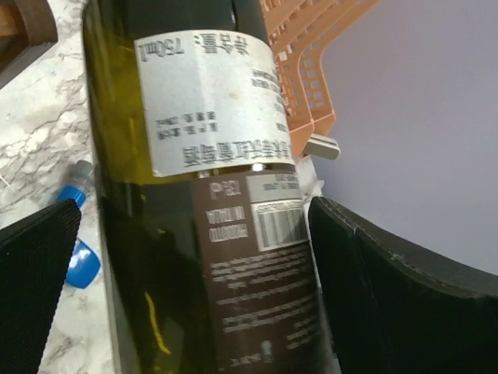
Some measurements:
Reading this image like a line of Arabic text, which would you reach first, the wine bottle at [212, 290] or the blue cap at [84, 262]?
The wine bottle
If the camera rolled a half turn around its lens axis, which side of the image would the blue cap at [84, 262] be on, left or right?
Right
